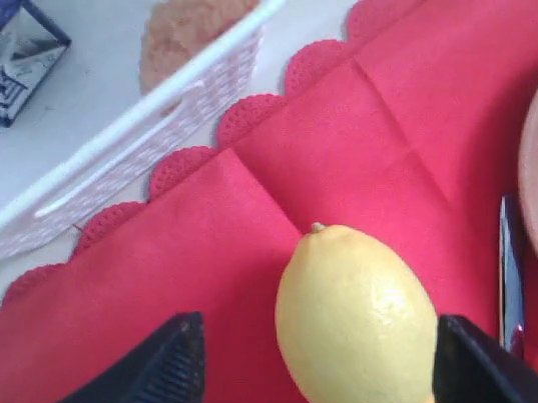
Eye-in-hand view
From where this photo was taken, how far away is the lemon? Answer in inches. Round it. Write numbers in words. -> six inches
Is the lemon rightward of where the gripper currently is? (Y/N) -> Y
